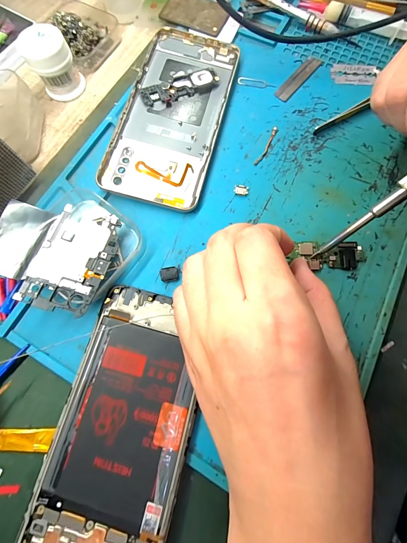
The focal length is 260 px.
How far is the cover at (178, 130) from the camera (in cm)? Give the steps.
Opposite edges: (193, 33), (145, 201)
Physical span ~ 14.1 cm
Span in the image = sqrt((193 - 145)**2 + (201 - 33)**2) = 175 px
Depth = focal length * physical span / span in the image = 260 * 14.1 / 175 = 20.9 cm
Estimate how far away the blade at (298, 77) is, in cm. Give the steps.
Opposite edges: (317, 58), (278, 99)
Physical span ~ 4.9 cm
Span in the image = sqrt((317 - 278)**2 + (99 - 58)**2) = 57 px
Depth = focal length * physical span / span in the image = 260 * 4.9 / 57 = 22.4 cm
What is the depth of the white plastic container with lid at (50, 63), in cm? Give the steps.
Opposite edges: (29, 26), (78, 97)
Physical span ~ 7.0 cm
Span in the image = sqrt((78 - 29)**2 + (97 - 26)**2) = 86 px
Depth = focal length * physical span / span in the image = 260 * 7.0 / 86 = 21.2 cm
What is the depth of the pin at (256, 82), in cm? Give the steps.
Opposite edges: (237, 80), (275, 86)
Physical span ~ 3.4 cm
Span in the image = sqrt((275 - 237)**2 + (86 - 80)**2) = 38 px
Depth = focal length * physical span / span in the image = 260 * 3.4 / 38 = 23.3 cm
